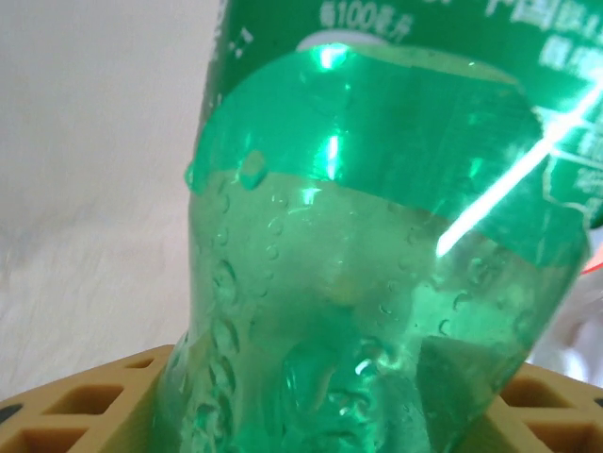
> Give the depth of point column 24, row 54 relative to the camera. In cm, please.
25.7 centimetres
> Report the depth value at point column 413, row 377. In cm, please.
4.1 centimetres
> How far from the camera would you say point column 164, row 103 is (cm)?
27.4 centimetres
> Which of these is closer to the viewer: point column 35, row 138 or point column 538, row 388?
point column 538, row 388
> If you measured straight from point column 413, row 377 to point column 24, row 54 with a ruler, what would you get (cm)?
32.8 centimetres
